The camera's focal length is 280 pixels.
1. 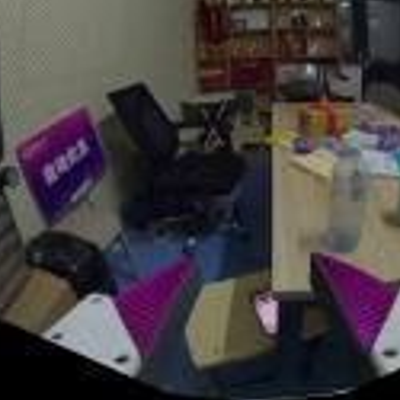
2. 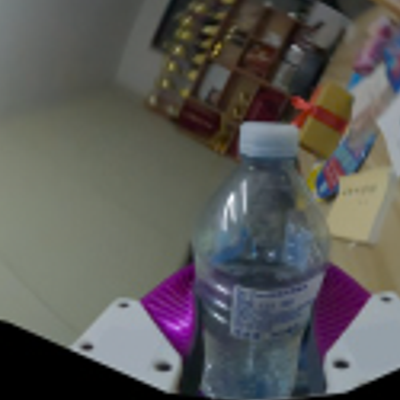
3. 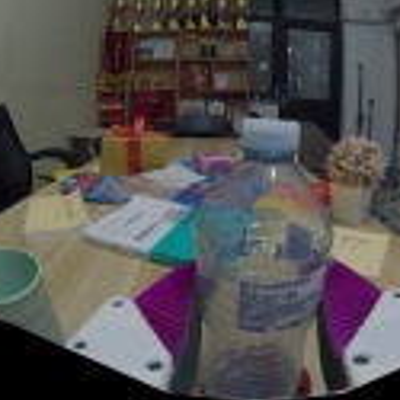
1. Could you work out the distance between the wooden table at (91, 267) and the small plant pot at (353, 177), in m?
Approximately 0.47 meters
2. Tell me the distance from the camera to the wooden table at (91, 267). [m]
Approximately 0.38 meters
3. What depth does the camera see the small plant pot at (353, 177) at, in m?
Approximately 0.46 meters
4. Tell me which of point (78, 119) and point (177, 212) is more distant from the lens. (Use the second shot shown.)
Point (78, 119)
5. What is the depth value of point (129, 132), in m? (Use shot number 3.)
Approximately 0.83 meters
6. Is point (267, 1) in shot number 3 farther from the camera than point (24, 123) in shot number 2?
Yes
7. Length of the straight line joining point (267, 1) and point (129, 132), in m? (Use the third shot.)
Approximately 3.20 meters
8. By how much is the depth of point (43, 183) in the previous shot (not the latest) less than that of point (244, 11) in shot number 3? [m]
0.83 meters
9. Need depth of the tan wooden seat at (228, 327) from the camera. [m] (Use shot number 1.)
Approximately 0.72 meters
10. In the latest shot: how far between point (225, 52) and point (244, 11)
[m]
Approximately 0.57 meters
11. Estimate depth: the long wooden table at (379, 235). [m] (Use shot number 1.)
Approximately 0.49 meters
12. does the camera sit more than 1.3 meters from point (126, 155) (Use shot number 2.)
Yes
